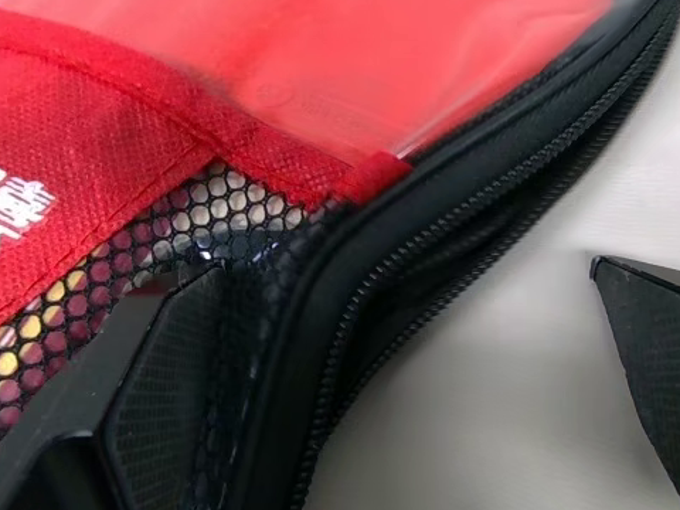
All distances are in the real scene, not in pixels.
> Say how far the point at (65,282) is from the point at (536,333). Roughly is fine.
8 cm
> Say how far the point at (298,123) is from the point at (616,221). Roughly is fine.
6 cm
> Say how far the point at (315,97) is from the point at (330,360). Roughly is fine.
5 cm
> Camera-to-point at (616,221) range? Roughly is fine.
10 cm
